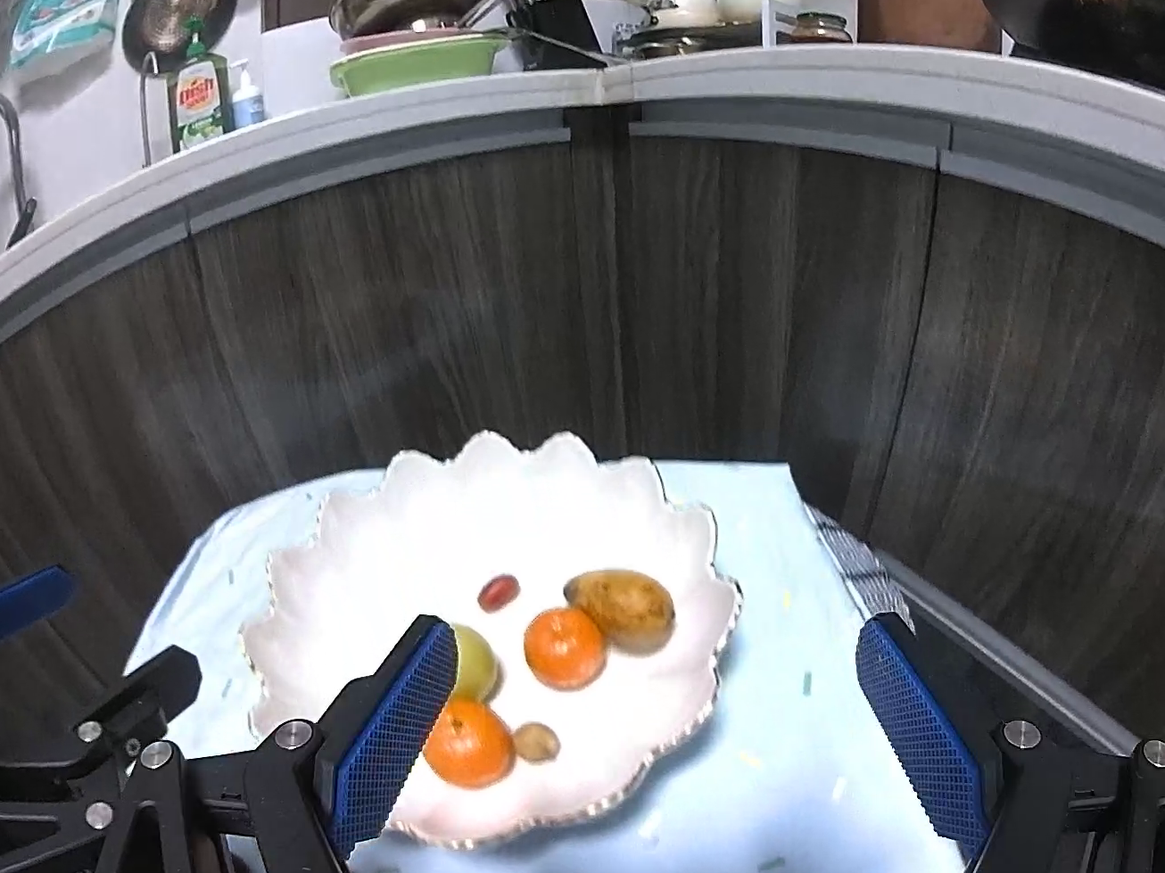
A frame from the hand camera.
required jaw opening for the mango ... 1.6 inches
object length the mango ... 2.3 inches
